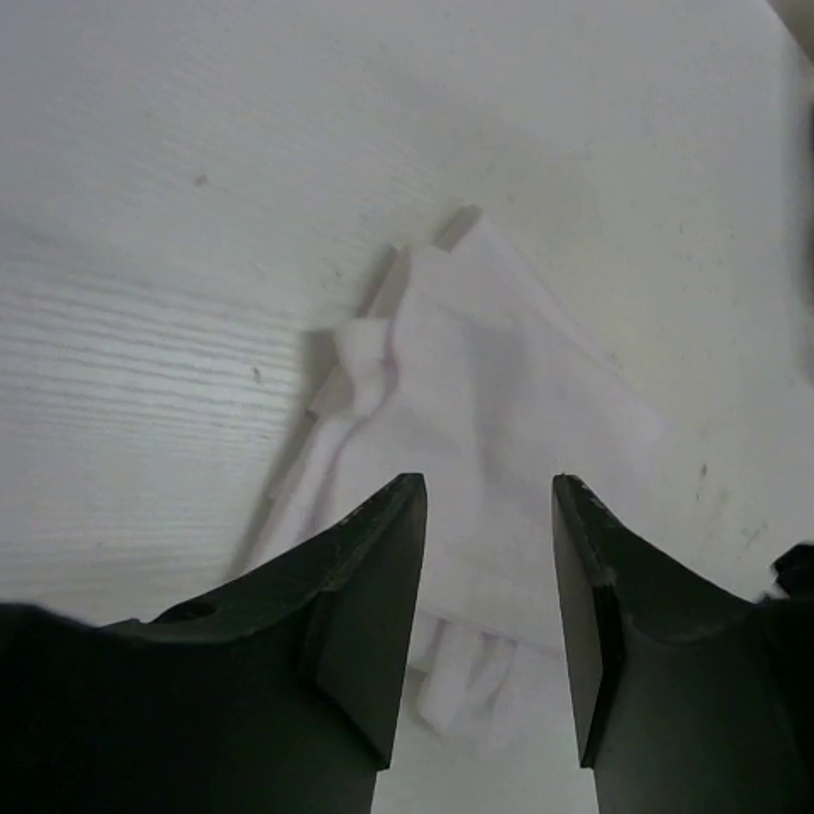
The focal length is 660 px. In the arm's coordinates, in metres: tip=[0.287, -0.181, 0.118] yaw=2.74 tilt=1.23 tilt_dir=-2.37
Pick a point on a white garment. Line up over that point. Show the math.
White garment: at (468, 382)
Going straight down, the gripper lands at: (264, 503)
Offset right in the image ~ 0.073 m
Offset up in the image ~ 0.050 m
Image right, in the arm's axes = (cos(yaw), sin(yaw)) = (cos(2.74), sin(2.74)) = (-0.920, 0.391)
Image up, in the arm's axes = (-sin(yaw), cos(yaw)) = (-0.391, -0.920)
Move = offset right * image right + offset up * image up = 0.073 * (-0.920, 0.391) + 0.050 * (-0.391, -0.920) = (-0.087, -0.017) m
Goal = tip + move = (0.287, -0.181) + (-0.087, -0.017) = (0.200, -0.198) m
Distance to move = sqrt((-0.087)**2 + (-0.017)**2) = 0.089 m
Lined up before moving (within 0.02 m)? 0.089 >= 0.02, so no
